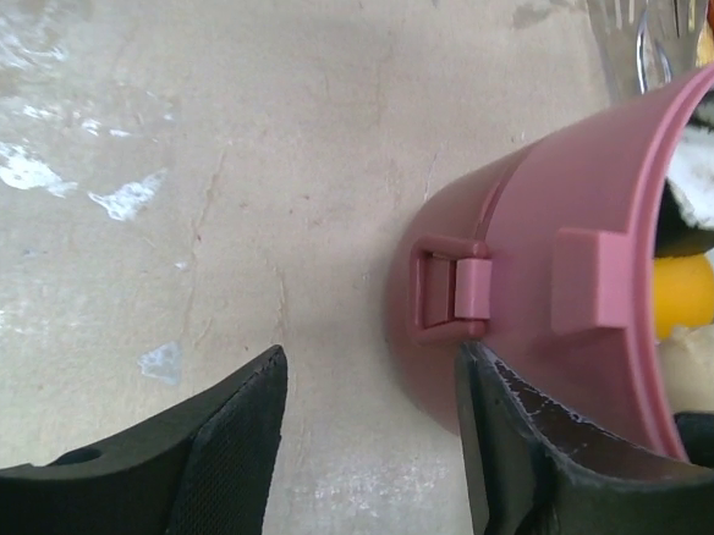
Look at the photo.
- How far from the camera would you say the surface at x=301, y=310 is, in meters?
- In camera coordinates, the surface at x=301, y=310 has a depth of 0.248 meters.
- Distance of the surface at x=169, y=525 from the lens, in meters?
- The range from the camera to the surface at x=169, y=525 is 0.068 meters.
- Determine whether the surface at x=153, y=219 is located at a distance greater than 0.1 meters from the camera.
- yes
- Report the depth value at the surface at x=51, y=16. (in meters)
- The estimated depth of the surface at x=51, y=16 from the camera is 0.223 meters.
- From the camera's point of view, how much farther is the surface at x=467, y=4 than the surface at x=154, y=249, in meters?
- The extra depth of the surface at x=467, y=4 over the surface at x=154, y=249 is 0.064 meters.
